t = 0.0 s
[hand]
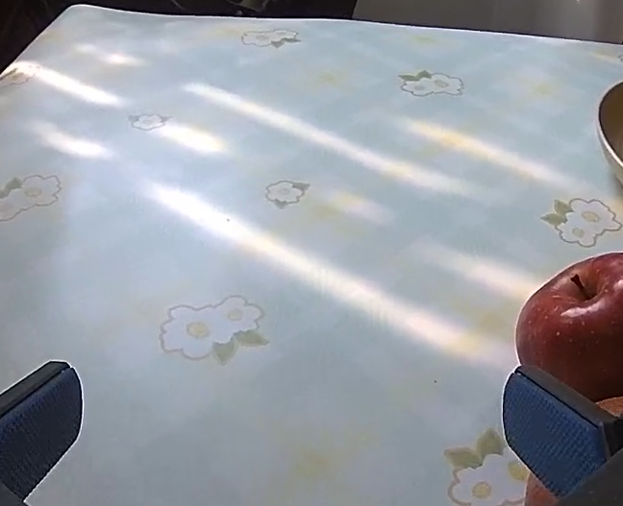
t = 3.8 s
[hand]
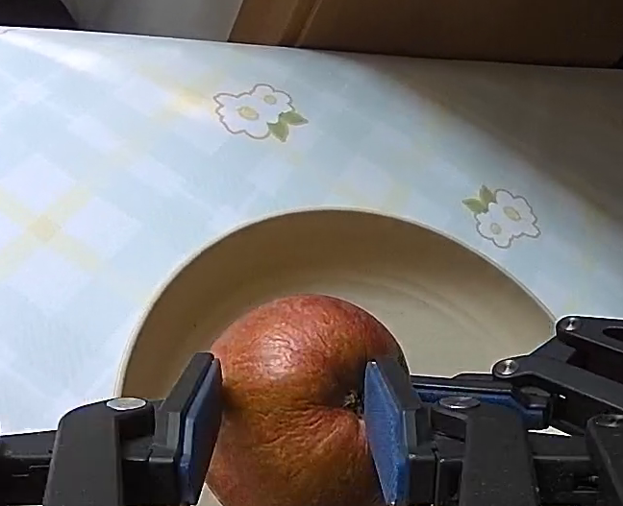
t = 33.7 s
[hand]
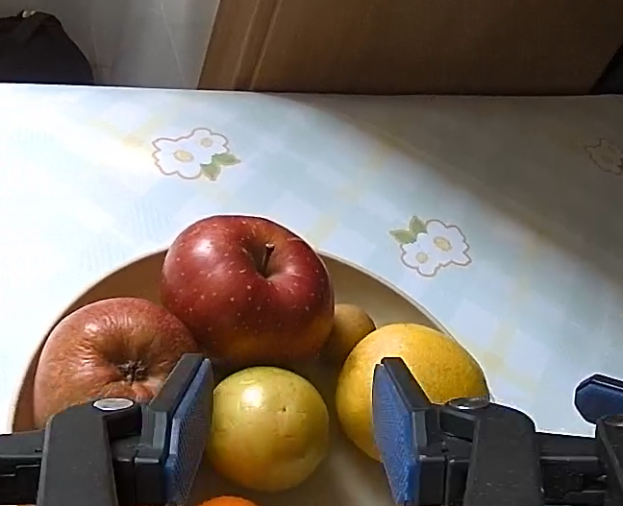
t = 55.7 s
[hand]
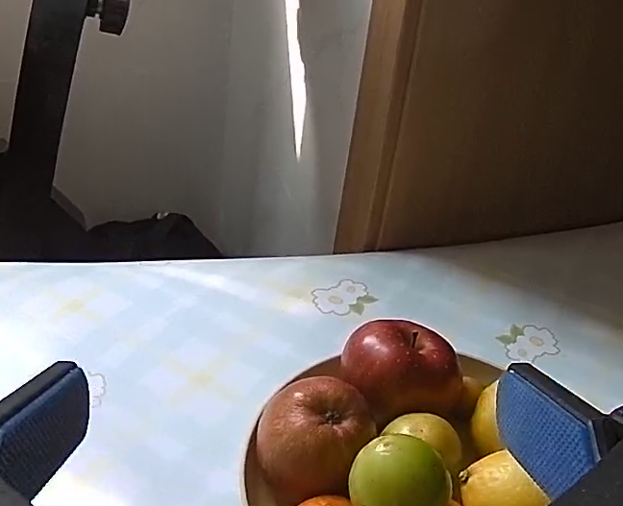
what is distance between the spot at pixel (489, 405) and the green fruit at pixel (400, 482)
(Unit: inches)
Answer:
3.8
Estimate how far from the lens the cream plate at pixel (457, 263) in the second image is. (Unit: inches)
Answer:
11.1
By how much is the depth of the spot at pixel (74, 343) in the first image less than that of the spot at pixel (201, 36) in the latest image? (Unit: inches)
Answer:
30.6
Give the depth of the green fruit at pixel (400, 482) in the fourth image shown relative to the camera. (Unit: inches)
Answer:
12.3
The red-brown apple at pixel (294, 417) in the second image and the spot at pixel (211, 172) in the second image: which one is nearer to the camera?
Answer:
red-brown apple at pixel (294, 417) in the second image
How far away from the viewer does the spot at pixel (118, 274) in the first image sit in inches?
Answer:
12.9
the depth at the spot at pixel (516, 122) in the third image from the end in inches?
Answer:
16.0
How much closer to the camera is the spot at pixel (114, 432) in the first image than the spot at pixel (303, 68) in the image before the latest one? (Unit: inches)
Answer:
7.4
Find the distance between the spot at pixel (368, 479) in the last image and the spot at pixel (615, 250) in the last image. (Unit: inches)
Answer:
15.7
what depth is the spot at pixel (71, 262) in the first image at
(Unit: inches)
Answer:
13.2
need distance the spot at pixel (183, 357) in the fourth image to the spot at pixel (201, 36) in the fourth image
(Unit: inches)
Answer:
29.3
